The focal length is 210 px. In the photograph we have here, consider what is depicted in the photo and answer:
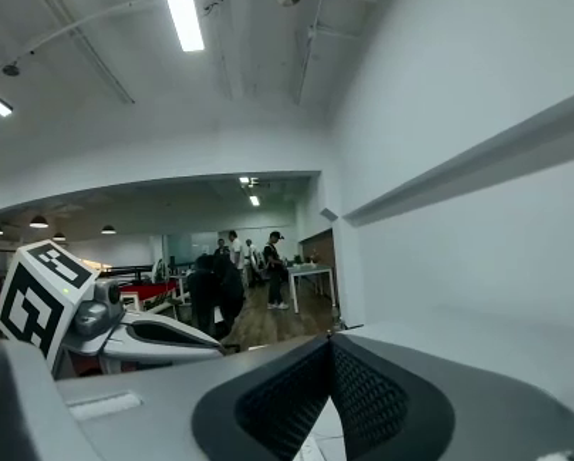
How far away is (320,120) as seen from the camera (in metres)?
2.817

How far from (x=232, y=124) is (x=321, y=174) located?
139.1cm

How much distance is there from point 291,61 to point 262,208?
3523mm

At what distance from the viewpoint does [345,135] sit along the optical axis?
218.7cm

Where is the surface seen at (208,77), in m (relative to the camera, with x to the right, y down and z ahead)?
(-1.094, -1.927, 2.420)

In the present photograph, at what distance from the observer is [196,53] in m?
1.987

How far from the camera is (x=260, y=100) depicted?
2.819m

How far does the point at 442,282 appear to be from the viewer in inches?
41.60

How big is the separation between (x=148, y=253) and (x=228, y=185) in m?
2.571

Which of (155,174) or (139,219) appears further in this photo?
(139,219)

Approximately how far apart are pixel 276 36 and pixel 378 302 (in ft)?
9.958

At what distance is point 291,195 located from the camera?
543.3cm

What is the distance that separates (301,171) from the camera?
2744 millimetres

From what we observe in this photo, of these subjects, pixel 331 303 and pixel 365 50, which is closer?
pixel 365 50

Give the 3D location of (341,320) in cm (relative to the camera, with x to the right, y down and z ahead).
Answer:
(72.7, 127.3, 277.4)

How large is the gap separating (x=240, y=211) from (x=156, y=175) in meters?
2.743

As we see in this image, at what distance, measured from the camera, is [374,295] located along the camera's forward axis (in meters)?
2.121

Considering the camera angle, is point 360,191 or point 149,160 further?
point 149,160

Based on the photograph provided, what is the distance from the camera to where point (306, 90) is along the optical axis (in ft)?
8.342

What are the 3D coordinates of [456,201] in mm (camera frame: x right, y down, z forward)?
(913, -164, 919)

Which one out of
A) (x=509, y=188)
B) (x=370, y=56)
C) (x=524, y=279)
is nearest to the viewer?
(x=524, y=279)

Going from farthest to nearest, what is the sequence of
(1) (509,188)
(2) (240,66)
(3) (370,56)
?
(2) (240,66)
(3) (370,56)
(1) (509,188)

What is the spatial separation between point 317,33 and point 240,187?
3984mm
